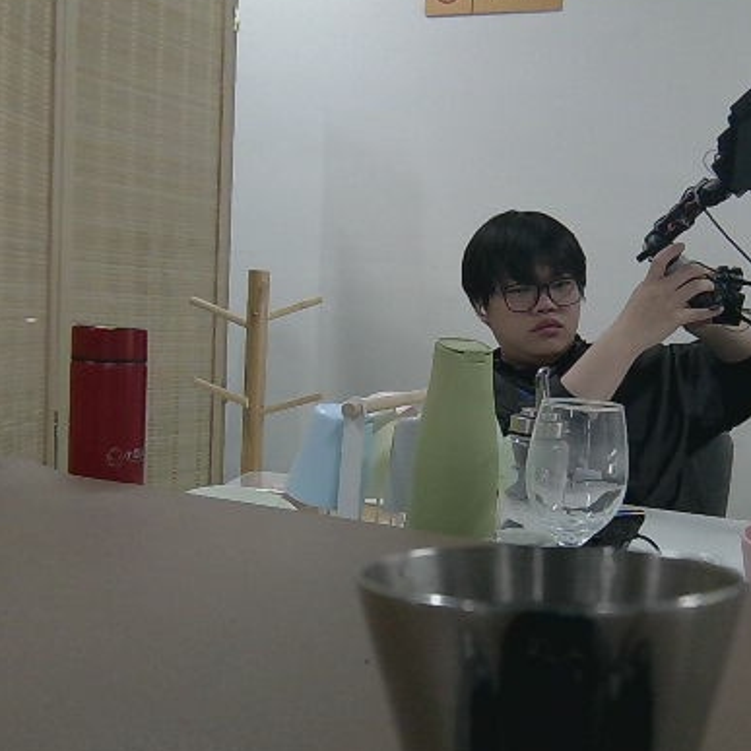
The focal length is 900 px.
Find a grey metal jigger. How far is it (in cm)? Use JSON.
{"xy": [550, 672], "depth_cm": 13.9}
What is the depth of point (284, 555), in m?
0.553
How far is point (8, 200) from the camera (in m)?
1.430
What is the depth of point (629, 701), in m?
0.143
